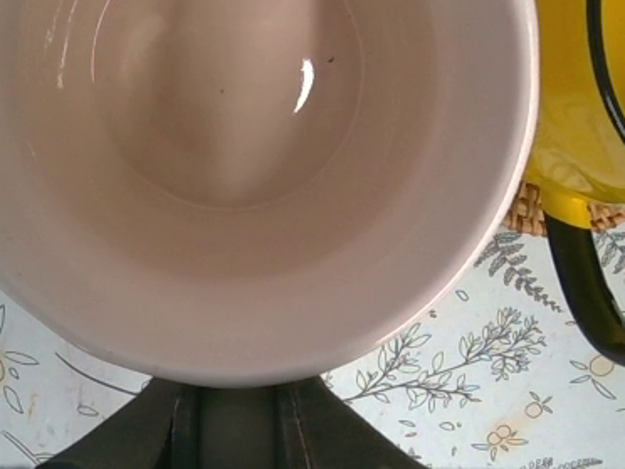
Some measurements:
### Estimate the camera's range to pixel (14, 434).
about 8.0 inches

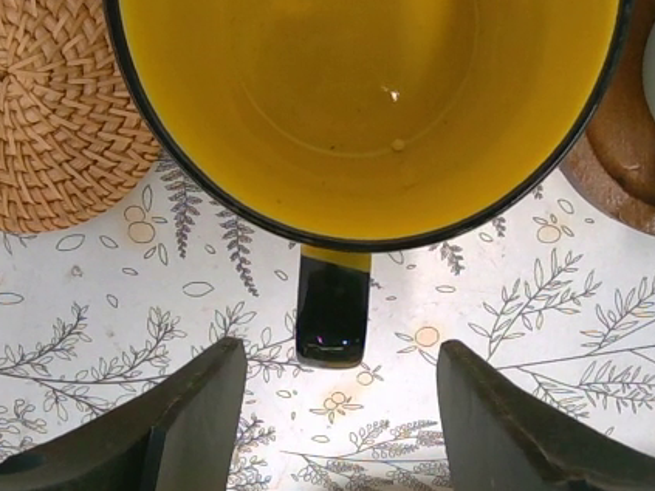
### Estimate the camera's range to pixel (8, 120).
about 7.5 inches

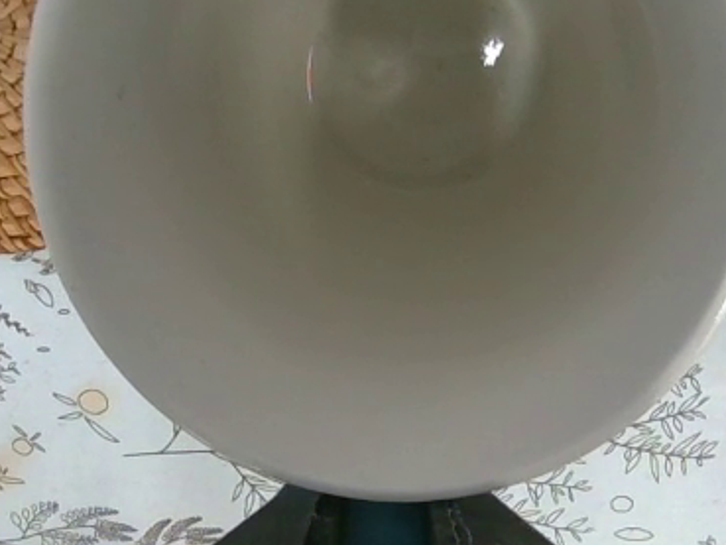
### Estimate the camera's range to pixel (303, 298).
about 4.2 inches

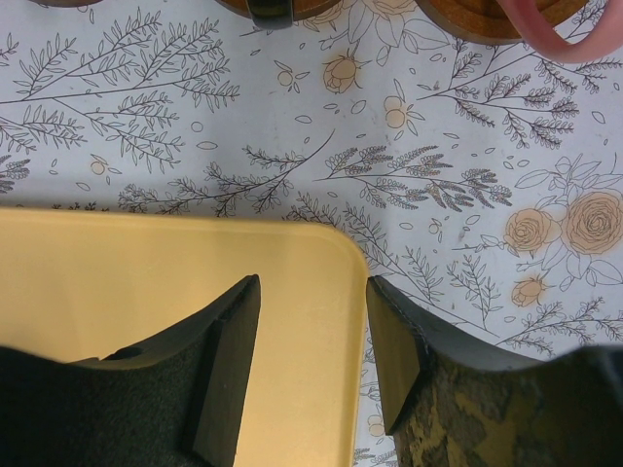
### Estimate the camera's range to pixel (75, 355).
about 9.4 inches

